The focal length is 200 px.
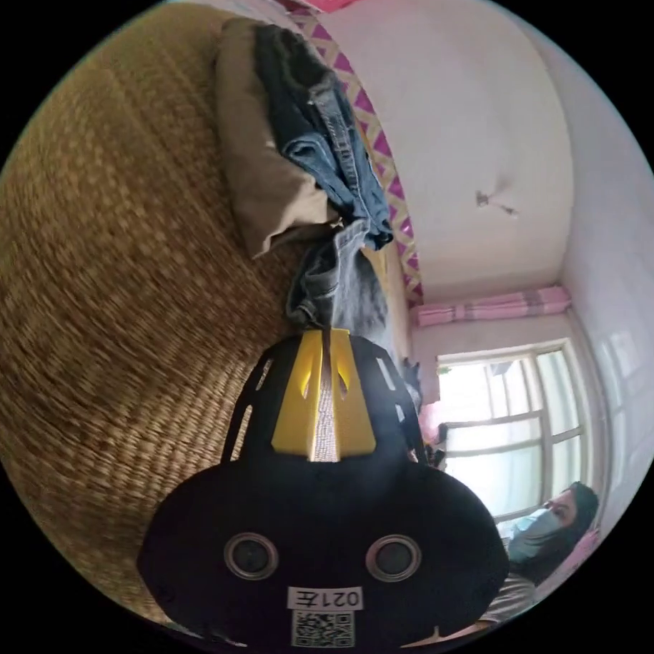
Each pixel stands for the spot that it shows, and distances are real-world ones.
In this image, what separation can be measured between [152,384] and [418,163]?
2.89 meters

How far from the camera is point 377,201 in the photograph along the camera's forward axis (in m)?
0.45

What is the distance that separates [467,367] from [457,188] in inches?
102.62

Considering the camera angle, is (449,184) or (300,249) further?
(449,184)

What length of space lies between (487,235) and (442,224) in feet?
2.40

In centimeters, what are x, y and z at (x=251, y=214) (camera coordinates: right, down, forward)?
(-8.3, -12.4, 19.2)

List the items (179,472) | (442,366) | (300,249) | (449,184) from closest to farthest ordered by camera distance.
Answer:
(179,472)
(300,249)
(449,184)
(442,366)

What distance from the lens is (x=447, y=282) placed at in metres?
3.02

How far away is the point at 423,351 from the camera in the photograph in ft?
9.82

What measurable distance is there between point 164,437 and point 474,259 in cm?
362.4

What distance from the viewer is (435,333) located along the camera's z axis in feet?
10.05

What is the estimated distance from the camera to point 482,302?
8.956 feet

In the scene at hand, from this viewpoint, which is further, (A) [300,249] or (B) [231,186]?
(A) [300,249]

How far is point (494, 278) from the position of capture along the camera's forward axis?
263.1cm

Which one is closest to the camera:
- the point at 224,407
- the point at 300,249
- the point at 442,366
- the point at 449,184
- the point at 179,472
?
the point at 179,472

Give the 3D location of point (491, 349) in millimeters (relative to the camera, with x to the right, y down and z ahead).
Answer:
(2561, 340, 2495)

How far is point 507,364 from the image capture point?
95.05 inches

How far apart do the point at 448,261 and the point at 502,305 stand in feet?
3.92

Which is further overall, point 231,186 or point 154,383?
point 231,186

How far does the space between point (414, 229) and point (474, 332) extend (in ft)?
6.21

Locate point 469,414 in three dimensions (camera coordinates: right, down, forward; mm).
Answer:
(2070, 1261, 2308)

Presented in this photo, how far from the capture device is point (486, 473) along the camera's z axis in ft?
5.71

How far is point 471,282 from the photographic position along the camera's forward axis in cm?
285.8
